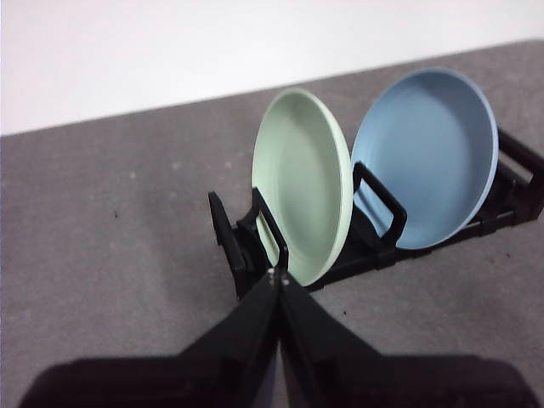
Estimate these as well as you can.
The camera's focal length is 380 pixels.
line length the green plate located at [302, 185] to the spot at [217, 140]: 29.6 cm
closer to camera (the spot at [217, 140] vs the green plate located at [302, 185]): The green plate located at [302, 185]
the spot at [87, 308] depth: 42.2 cm
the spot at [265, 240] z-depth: 46.9 cm
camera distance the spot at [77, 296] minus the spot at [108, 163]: -18.9 cm
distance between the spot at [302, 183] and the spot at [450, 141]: 17.3 cm
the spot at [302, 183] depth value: 42.0 cm
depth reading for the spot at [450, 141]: 43.4 cm
